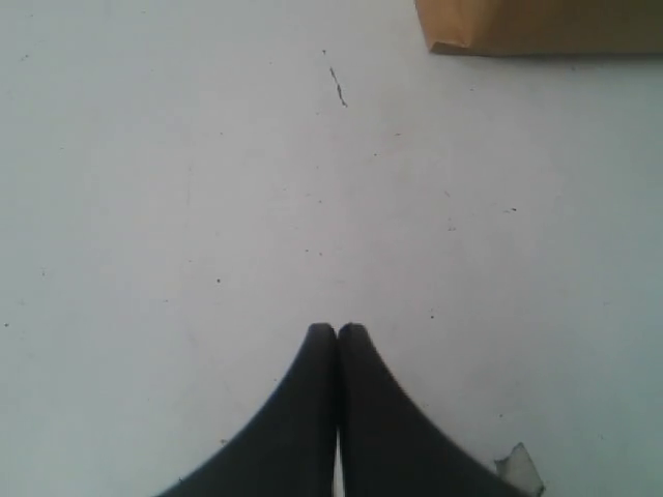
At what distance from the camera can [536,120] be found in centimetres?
29.7

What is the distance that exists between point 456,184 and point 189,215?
13.9cm

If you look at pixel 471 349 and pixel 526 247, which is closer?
pixel 471 349

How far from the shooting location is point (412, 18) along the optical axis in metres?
0.323

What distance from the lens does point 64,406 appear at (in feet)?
0.674

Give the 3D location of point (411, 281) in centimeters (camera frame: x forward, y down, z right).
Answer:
(24.4, 2.7, 3.9)

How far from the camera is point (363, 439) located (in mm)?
72

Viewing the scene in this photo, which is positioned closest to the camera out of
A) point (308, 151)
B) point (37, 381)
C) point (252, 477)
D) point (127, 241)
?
point (252, 477)

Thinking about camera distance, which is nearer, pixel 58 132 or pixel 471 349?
pixel 471 349

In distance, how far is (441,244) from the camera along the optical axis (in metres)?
0.255

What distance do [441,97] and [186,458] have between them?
0.742 feet

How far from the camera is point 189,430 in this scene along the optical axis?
206 millimetres

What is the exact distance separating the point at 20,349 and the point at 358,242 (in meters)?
0.153

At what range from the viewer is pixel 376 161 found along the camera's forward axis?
27.3cm

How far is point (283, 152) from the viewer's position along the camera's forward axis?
27.0 centimetres

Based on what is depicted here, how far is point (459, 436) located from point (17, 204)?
0.226 metres

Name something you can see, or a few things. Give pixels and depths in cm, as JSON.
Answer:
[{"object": "scrap", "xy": [522, 469], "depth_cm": 21.2}]

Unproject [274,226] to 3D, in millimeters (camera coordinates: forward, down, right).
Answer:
(250, 0, -28)
